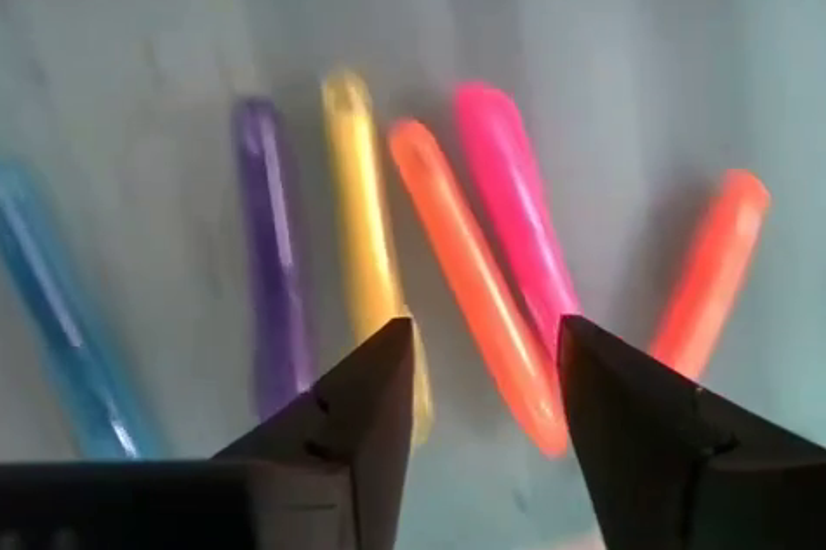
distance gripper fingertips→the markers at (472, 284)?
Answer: The distance separating the markers at (472, 284) from the fingertips is 2.1 centimeters.
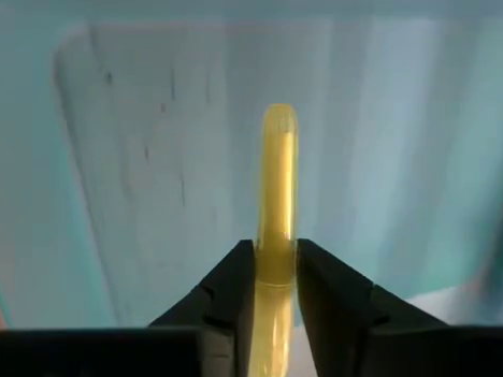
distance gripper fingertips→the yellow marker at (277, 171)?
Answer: The distance separating the yellow marker at (277, 171) from the fingertips is 3.0 centimeters.
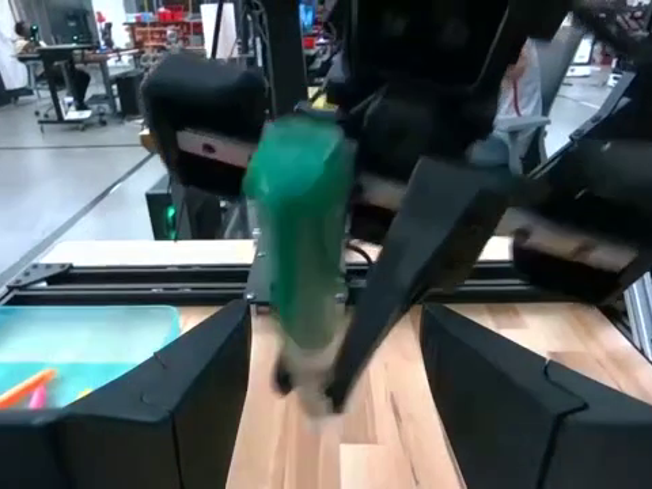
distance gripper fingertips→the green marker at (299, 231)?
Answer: The distance separating the green marker at (299, 231) from the fingertips is 2.7 centimeters.
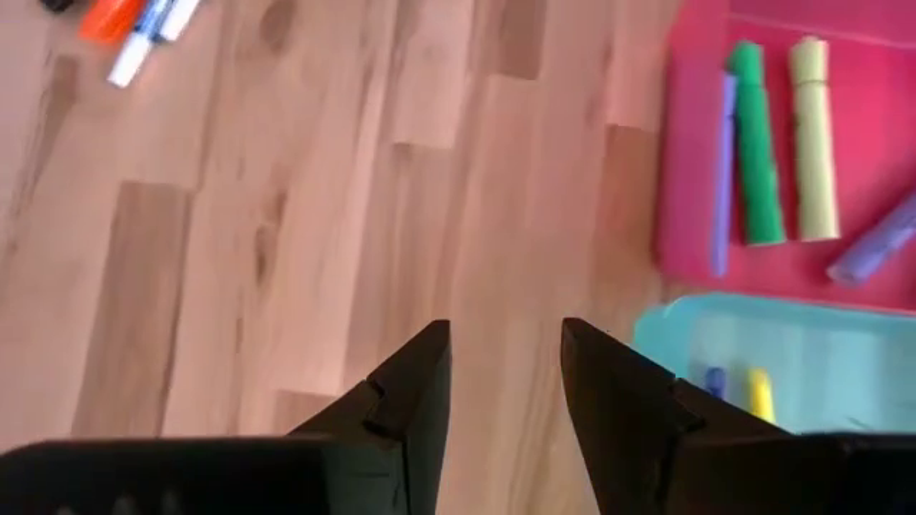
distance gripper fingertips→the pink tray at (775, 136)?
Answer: The distance separating the pink tray at (775, 136) from the fingertips is 26.4 centimeters.
